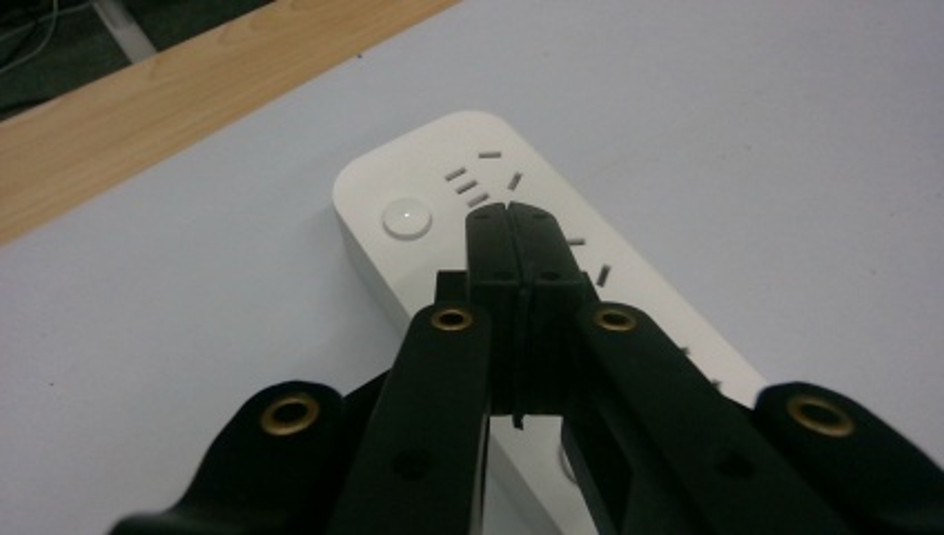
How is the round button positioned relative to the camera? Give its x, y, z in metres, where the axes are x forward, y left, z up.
(0.148, 0.020, 0.015)
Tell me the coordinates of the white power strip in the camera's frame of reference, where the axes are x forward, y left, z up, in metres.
(0.162, 0.004, 0.035)
